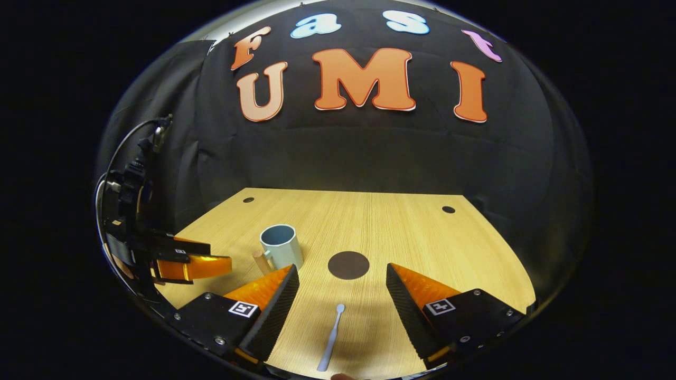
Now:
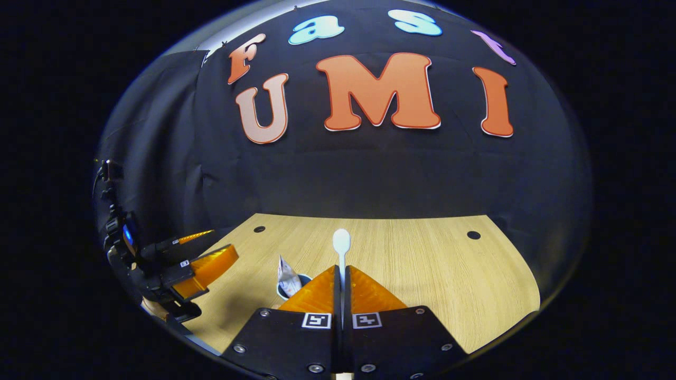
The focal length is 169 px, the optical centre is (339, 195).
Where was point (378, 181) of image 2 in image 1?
[359, 155]
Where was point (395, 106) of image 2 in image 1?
[376, 91]
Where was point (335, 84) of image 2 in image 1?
[326, 72]
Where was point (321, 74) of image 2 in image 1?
[315, 63]
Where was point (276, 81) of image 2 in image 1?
[276, 68]
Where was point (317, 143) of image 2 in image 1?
[307, 120]
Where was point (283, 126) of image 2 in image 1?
[278, 106]
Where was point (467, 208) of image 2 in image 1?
[442, 184]
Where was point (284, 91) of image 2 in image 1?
[282, 77]
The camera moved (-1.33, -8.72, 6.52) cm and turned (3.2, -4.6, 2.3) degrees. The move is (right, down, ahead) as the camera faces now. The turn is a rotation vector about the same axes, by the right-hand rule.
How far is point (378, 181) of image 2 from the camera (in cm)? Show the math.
Same point in image 1: (359, 155)
Lens distortion: too large to triangulate
Depth by eye ≈ 55.3 cm
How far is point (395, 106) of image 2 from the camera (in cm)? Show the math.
Same point in image 1: (376, 91)
Lens distortion: too large to triangulate
Depth by eye ≈ 40.8 cm
